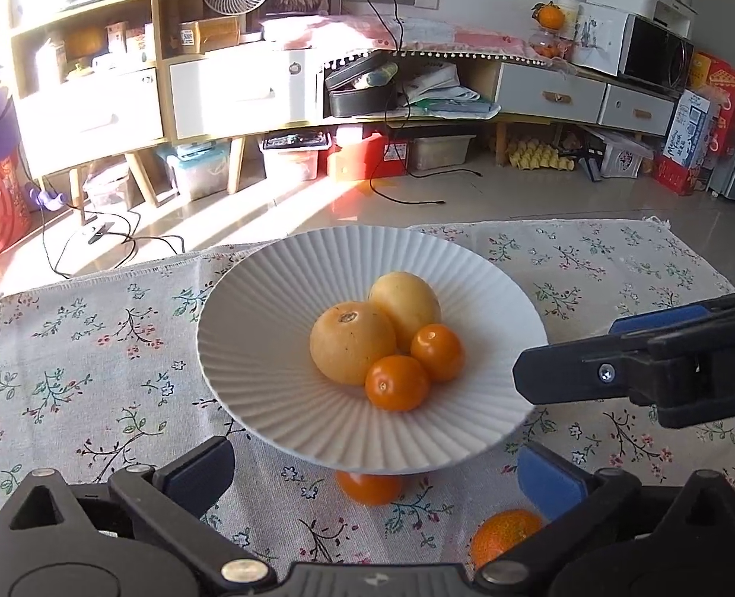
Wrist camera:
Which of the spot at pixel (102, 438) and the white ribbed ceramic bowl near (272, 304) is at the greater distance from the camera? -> the white ribbed ceramic bowl near (272, 304)
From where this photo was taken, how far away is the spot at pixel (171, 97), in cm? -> about 91.6 centimetres
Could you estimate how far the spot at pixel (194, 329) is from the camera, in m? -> about 0.293 metres
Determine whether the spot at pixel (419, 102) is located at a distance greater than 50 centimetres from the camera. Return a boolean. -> true
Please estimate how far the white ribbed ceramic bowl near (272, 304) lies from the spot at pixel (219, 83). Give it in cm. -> about 89.0 centimetres
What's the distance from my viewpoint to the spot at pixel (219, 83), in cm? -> about 94.3 centimetres
